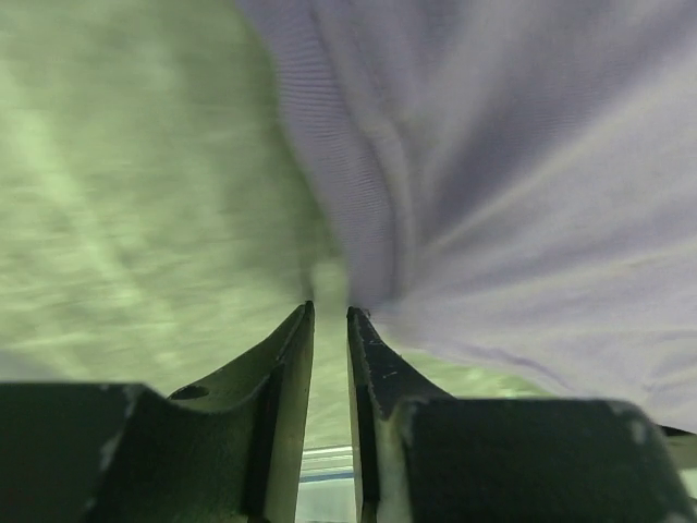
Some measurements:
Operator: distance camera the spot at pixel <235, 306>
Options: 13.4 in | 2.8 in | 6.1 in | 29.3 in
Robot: 6.1 in
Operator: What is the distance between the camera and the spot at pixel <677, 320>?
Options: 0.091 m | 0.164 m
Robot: 0.164 m
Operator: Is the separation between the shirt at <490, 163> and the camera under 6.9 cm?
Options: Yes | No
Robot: No
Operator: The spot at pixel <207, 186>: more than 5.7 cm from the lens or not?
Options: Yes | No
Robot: Yes
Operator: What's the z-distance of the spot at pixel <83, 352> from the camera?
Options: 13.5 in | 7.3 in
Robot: 7.3 in
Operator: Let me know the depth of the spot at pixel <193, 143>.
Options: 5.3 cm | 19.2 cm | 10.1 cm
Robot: 10.1 cm
